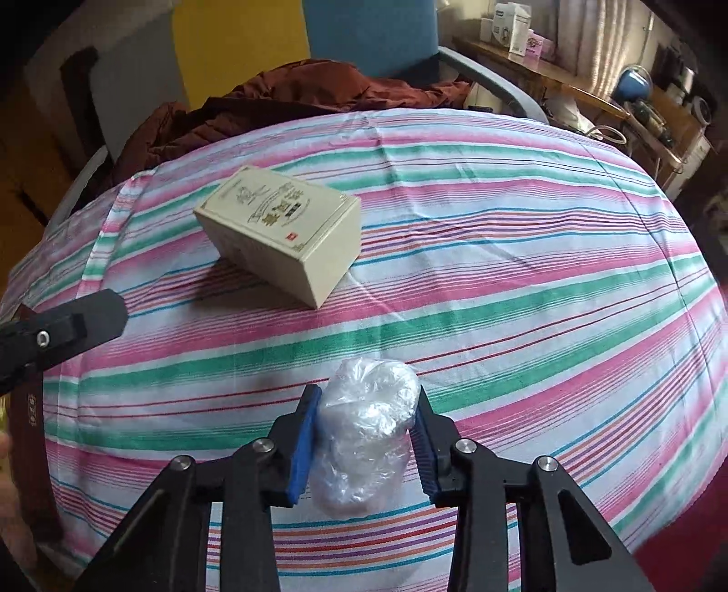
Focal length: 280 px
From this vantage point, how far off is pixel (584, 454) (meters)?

0.118

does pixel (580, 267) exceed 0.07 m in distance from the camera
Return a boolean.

true

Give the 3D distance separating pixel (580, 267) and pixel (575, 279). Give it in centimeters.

1.7

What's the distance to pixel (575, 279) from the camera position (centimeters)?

17.1

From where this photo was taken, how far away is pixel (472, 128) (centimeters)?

25.9

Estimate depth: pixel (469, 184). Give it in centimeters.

21.5

